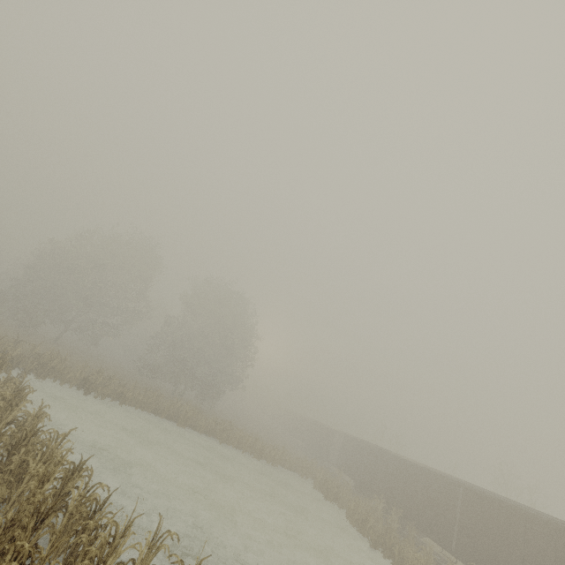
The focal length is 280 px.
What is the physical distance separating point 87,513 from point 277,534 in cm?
1140

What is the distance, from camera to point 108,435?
53.9 ft

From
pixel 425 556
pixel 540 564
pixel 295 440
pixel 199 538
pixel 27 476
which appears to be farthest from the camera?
pixel 295 440

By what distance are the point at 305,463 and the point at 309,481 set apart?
1.68 metres

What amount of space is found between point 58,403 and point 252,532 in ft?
46.2

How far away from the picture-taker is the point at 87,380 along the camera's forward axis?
21203 mm

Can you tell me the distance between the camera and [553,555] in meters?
12.0

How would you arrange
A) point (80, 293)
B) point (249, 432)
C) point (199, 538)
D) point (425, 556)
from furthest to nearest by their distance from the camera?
point (249, 432) > point (80, 293) > point (425, 556) > point (199, 538)

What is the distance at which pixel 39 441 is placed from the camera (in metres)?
8.57

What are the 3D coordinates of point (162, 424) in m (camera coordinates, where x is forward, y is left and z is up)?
(24.39, 10.33, -12.23)

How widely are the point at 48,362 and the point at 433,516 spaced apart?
27859mm

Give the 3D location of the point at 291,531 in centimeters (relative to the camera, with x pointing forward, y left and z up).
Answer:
(1529, -50, -1350)

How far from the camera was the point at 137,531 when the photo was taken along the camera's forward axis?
8.98 metres

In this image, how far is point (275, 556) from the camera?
1177 centimetres

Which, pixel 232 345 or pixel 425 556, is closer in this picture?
pixel 425 556

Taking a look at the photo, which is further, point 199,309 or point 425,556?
point 199,309

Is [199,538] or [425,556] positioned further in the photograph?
[425,556]

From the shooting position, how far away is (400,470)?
22.7 metres
